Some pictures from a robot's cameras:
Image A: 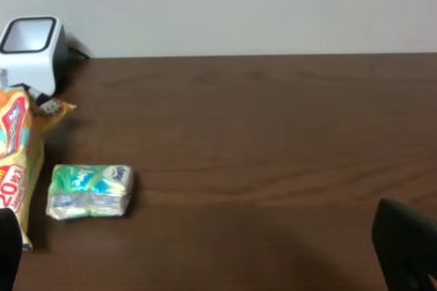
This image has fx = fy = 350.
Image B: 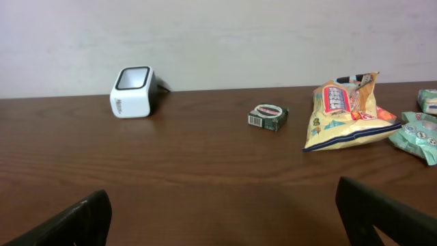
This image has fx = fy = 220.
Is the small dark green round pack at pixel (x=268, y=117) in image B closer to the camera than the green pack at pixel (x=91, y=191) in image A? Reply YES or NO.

NO

